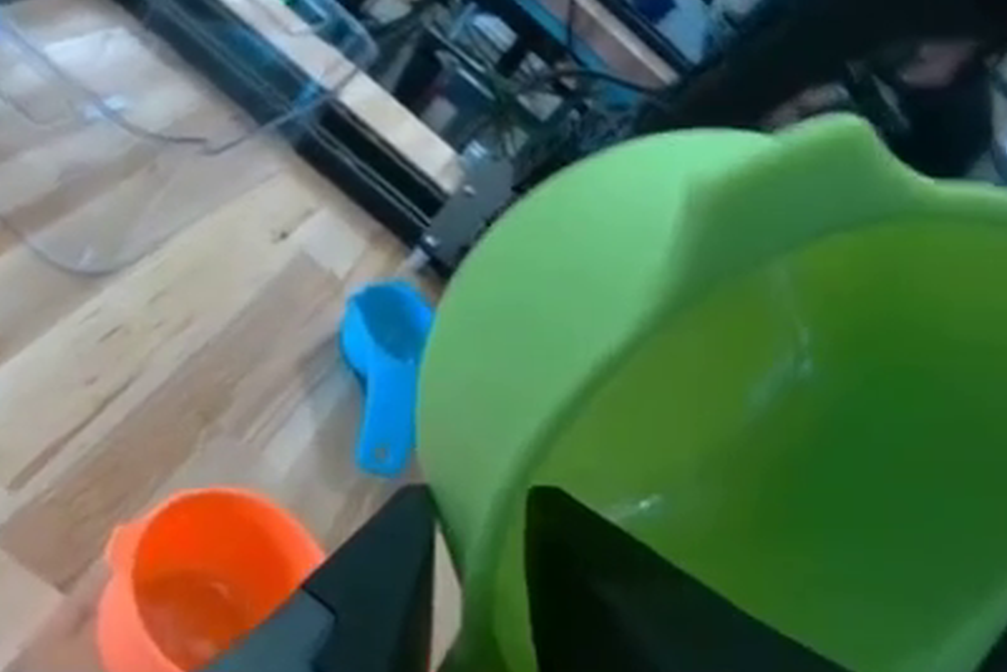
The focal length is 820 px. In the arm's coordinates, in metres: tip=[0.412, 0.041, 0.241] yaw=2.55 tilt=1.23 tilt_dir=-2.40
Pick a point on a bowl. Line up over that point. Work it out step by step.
Bowl: pixel (789, 403)
Going straight down, the gripper lands at: (491, 527)
Gap right in the picture ≈ 0.049 m
Gap up in the picture ≈ 0.032 m
Picture right, in the arm's axes = (cos(yaw), sin(yaw)) = (cos(2.55), sin(2.55)) = (-0.830, 0.558)
Picture up, in the arm's axes = (-sin(yaw), cos(yaw)) = (-0.558, -0.830)
Move = gap right · picture right + gap up · picture up = 0.049 · (-0.830, 0.558) + 0.032 · (-0.558, -0.830) = (-0.059, 0.001) m
Goal = tip + move = (0.412, 0.041) + (-0.059, 0.001) = (0.353, 0.042) m
Length of the move = √((-0.059)² + 0.001²) = 0.059 m
Lined up already (within 0.02 m)? 0.059 ≥ 0.02, so no
